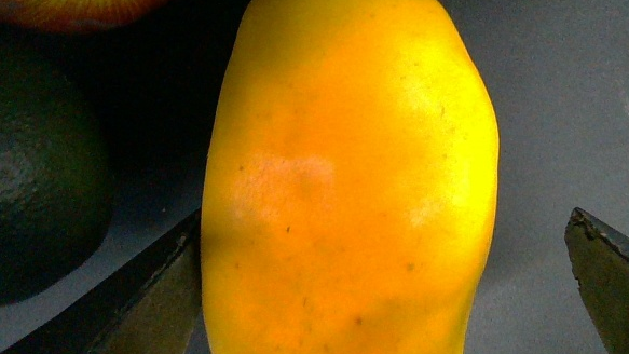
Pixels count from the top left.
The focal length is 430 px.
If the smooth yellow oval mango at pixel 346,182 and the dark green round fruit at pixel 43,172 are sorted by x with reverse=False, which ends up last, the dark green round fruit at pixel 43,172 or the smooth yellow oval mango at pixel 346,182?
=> the smooth yellow oval mango
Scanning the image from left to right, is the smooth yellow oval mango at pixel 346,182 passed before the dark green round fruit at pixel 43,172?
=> no
